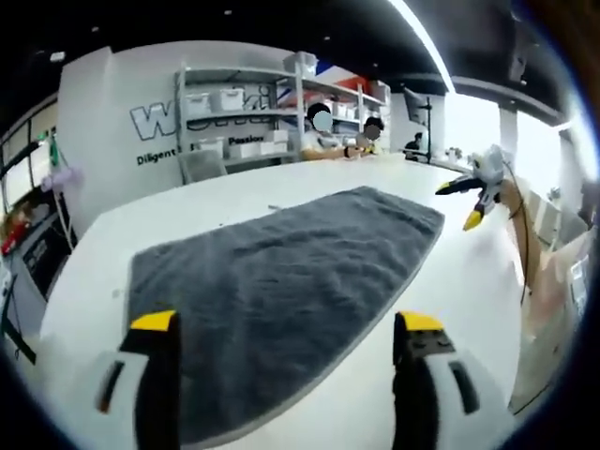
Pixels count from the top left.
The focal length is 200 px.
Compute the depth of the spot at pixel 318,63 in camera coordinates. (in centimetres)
301.8

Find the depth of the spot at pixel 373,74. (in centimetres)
372.7

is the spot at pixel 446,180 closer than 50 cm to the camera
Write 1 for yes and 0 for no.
0

